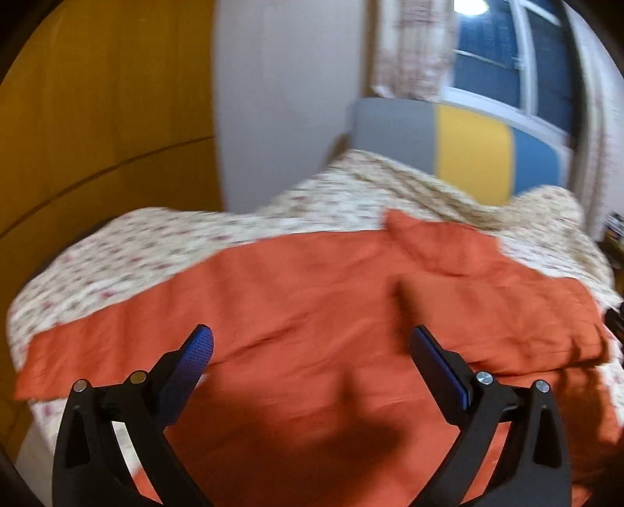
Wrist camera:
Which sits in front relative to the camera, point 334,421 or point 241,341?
Going with point 334,421.
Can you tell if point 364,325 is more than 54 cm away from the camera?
No.
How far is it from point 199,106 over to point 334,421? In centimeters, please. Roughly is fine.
The distance is about 164 cm.
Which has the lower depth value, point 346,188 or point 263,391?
Point 263,391, I think.
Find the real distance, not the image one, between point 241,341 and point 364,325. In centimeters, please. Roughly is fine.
Approximately 12 cm.
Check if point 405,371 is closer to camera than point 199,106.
Yes.
